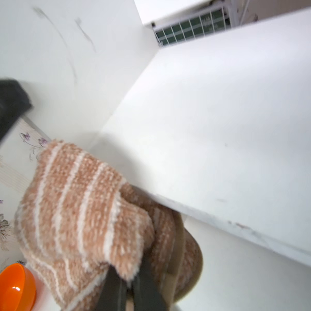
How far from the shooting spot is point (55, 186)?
0.242 feet

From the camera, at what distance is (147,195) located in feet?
0.304

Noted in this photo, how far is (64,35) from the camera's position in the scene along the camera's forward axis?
0.104m

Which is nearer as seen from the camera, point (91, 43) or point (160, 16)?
point (91, 43)

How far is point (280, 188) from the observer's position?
73mm

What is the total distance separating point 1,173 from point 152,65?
1.372ft

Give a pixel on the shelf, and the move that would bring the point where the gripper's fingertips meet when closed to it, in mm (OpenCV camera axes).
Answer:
[225, 121], offset (52, -67, 5)

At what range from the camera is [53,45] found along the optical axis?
0.324ft

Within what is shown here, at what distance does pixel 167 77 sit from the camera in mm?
143

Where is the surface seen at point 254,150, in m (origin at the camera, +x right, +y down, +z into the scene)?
(0.041, -0.002, 0.084)

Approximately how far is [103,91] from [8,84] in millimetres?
68

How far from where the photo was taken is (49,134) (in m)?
0.104

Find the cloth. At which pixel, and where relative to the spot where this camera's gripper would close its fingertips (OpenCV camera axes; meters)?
(80, 210), offset (-0.015, -0.028, -0.024)

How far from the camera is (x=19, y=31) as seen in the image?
0.083 metres

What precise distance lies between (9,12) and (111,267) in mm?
126

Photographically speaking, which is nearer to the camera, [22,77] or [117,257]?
[117,257]

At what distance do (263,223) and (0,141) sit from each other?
116mm

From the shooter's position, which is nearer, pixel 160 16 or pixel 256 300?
pixel 160 16

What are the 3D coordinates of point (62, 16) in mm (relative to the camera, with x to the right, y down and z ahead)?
(-59, -82, 101)
